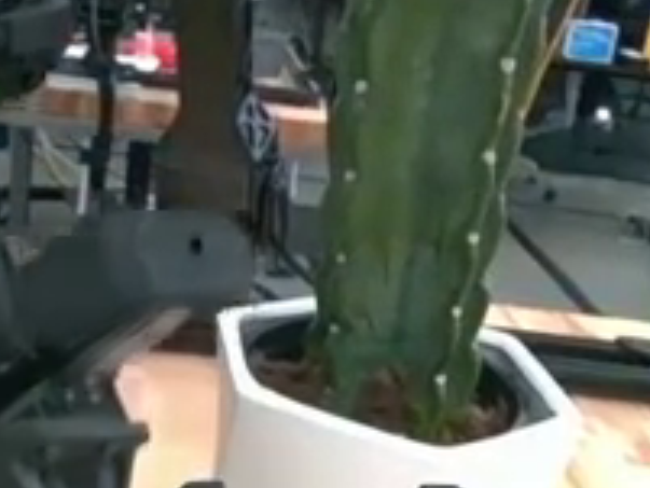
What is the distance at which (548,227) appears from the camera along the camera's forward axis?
4.910 metres

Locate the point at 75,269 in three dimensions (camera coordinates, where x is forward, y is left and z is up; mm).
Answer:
(265, 64, -7)

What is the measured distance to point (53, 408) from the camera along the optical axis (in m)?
0.265

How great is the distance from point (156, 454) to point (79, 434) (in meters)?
0.340

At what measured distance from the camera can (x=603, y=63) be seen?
4.511 m

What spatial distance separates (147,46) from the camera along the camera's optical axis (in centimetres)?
182.5

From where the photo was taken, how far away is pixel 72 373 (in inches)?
10.61

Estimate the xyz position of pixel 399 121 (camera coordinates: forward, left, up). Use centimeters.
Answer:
(36.4, -2.4, 4.1)

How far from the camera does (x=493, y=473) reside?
0.369 meters

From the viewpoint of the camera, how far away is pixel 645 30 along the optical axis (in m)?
4.615

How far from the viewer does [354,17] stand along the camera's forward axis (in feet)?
1.178

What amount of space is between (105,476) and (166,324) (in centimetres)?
4.3

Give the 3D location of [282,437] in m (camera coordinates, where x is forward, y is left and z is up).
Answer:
(0.356, 0.015, -0.067)

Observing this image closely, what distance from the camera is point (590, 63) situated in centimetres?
451.8
